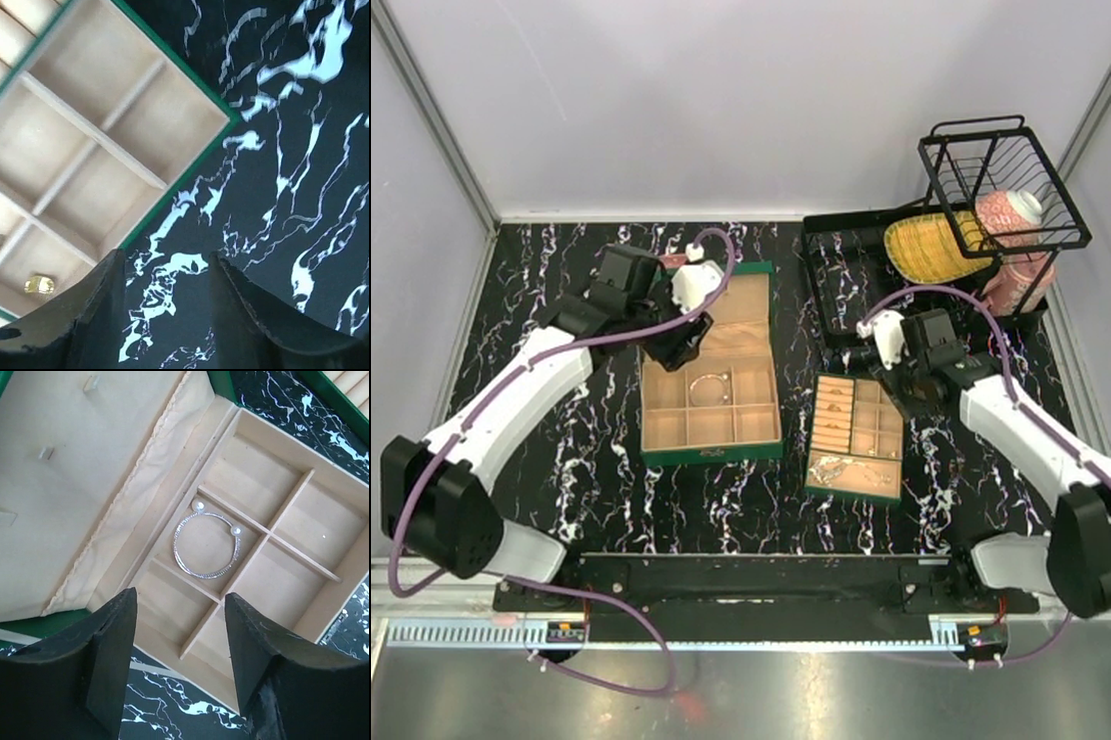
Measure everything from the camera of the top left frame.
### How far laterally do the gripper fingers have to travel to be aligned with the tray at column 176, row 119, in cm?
right: 0.5

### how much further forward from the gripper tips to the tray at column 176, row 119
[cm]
8.2

